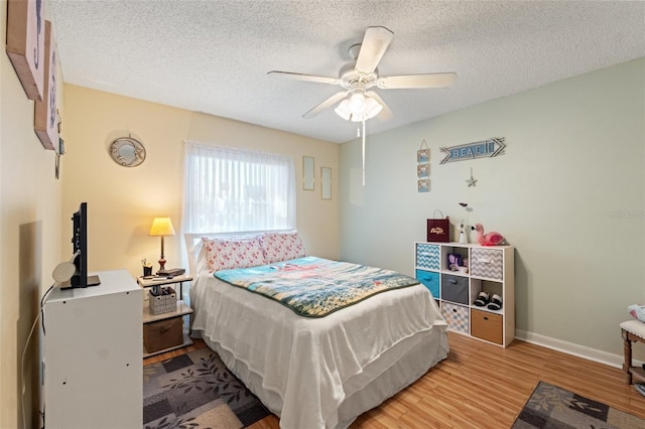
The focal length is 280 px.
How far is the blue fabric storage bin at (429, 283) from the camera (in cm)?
332.2
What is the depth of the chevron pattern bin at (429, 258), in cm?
334.6
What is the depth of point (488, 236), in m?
3.008
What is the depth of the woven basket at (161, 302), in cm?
275.0
